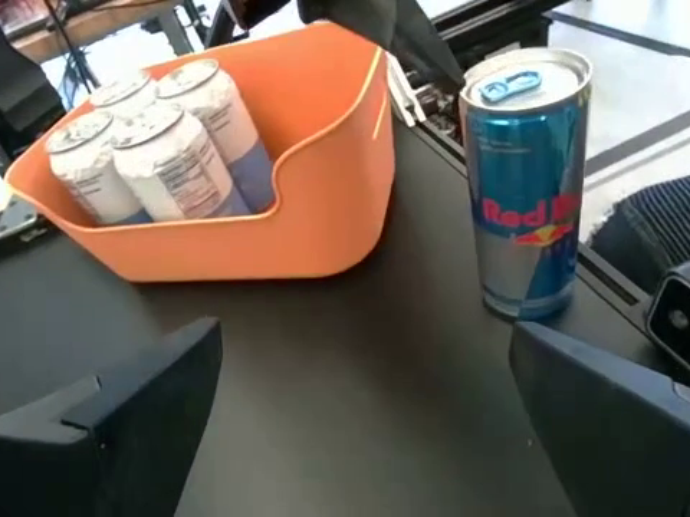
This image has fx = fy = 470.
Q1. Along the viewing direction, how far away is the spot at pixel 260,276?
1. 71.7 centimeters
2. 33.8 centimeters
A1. 2. 33.8 centimeters

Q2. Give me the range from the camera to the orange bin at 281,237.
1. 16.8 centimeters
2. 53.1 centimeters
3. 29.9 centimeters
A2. 3. 29.9 centimeters

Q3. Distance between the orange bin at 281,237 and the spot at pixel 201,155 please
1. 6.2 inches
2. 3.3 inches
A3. 2. 3.3 inches

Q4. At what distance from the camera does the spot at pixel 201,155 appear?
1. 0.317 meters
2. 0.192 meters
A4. 1. 0.317 meters

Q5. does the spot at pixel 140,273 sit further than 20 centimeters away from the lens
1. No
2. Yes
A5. 2. Yes

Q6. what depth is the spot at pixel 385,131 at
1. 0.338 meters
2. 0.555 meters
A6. 1. 0.338 meters

